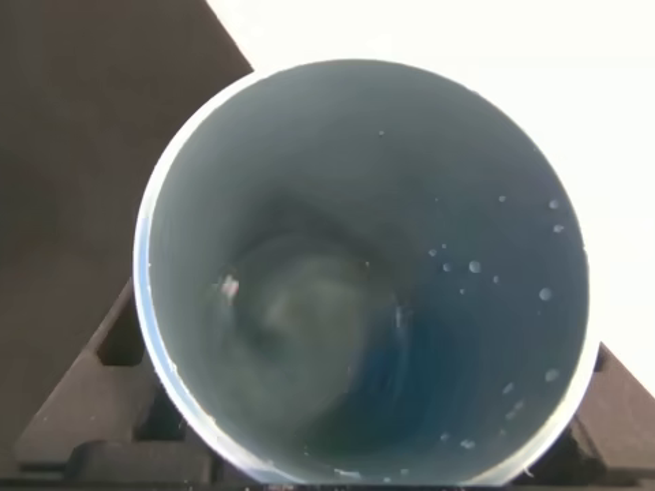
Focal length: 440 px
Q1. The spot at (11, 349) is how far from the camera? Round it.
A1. Around 24 centimeters.

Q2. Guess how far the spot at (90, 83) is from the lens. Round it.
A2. Around 30 centimeters.

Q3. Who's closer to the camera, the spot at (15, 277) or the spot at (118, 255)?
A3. The spot at (15, 277).

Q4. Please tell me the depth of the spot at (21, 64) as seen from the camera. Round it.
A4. Around 27 centimeters.

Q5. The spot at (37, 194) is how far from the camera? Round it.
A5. Around 26 centimeters.

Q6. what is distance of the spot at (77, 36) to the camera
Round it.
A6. Around 30 centimeters.

